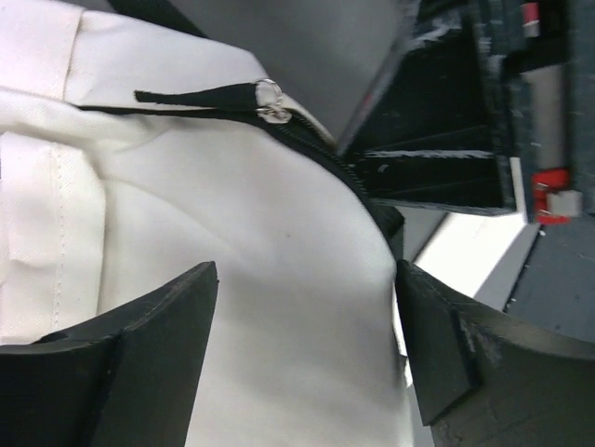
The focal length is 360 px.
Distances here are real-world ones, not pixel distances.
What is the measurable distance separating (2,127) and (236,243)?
0.117 m

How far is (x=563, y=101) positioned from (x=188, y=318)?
0.118 metres

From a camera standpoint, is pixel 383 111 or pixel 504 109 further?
pixel 383 111

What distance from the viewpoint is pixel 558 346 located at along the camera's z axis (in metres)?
0.063

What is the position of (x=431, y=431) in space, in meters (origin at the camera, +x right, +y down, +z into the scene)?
(0.038, 0.060, 0.105)

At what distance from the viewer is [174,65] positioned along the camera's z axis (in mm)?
173

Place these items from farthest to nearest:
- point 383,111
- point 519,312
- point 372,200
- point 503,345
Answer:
point 519,312
point 372,200
point 383,111
point 503,345

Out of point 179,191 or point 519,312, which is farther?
point 519,312

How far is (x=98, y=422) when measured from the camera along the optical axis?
68 mm

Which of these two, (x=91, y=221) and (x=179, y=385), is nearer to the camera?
(x=179, y=385)

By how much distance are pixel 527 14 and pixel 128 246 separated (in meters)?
0.179

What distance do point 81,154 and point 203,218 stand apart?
6.3 centimetres

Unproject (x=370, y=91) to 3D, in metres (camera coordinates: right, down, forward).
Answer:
(0.023, -0.044, 0.121)

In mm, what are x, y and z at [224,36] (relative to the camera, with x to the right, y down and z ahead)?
(-43, -103, 198)

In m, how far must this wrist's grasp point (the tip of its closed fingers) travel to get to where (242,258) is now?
0.038

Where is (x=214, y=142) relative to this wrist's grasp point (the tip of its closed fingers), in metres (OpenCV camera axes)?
(-0.042, -0.057, 0.020)

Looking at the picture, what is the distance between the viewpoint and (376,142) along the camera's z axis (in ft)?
0.439

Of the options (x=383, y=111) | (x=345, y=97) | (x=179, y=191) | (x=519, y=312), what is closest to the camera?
(x=383, y=111)

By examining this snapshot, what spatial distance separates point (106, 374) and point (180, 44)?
15.9cm

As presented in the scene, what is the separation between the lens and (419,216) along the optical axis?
23.0 cm

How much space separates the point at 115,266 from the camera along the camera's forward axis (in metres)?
0.178

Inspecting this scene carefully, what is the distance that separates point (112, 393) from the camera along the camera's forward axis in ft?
0.230

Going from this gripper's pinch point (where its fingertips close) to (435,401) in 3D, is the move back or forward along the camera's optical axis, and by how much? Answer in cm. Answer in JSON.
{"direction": "back", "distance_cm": 4.8}

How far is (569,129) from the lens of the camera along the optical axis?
0.089 m

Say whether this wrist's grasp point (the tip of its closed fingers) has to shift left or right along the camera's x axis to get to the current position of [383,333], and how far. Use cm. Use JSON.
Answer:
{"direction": "right", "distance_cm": 3.0}

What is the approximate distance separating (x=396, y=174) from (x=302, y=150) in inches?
1.47

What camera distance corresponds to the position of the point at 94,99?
0.167 m
